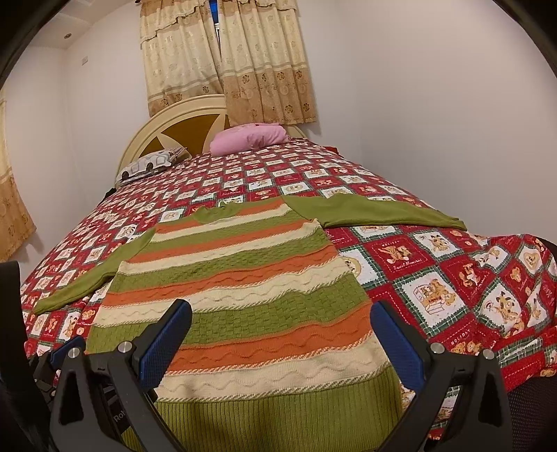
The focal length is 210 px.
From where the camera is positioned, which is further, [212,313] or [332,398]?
[212,313]

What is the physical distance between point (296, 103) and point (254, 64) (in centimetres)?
53.5

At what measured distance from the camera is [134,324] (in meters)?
0.239

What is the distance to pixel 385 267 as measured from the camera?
274 mm

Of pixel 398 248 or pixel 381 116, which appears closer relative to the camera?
pixel 398 248

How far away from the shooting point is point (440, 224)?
14.21 inches

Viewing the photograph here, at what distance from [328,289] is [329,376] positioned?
0.365ft

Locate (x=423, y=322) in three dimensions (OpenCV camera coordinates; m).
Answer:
(0.162, 0.094, 0.190)

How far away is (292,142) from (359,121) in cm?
102.0

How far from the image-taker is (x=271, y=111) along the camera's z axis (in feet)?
5.341

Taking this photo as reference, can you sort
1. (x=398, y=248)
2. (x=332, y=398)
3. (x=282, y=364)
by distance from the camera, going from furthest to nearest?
(x=398, y=248), (x=282, y=364), (x=332, y=398)

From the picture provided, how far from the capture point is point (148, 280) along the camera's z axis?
321mm

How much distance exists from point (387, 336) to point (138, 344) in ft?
0.372

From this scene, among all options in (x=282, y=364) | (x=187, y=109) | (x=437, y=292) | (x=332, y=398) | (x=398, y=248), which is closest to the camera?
(x=332, y=398)

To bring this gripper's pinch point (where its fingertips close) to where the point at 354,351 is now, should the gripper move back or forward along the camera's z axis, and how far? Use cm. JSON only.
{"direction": "forward", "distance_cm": 5.2}

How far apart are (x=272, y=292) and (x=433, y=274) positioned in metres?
0.229

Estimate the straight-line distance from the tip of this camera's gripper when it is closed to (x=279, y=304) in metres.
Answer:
0.125

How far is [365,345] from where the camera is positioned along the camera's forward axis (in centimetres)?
18.3

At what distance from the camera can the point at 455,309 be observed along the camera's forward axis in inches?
7.42

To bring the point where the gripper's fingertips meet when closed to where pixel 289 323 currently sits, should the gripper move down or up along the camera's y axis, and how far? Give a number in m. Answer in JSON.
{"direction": "down", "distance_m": 0.056}

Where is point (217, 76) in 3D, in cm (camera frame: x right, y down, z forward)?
(-55.2, -144.1, 142.2)

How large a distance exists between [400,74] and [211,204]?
1647mm

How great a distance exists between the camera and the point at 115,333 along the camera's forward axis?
22.4 centimetres

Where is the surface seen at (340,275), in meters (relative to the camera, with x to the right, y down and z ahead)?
(0.077, 0.046, 0.265)

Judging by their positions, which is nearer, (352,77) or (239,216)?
(239,216)

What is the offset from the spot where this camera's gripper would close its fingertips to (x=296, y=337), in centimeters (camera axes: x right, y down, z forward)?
(1.5, 6.6, 7.8)

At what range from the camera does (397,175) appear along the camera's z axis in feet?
5.296
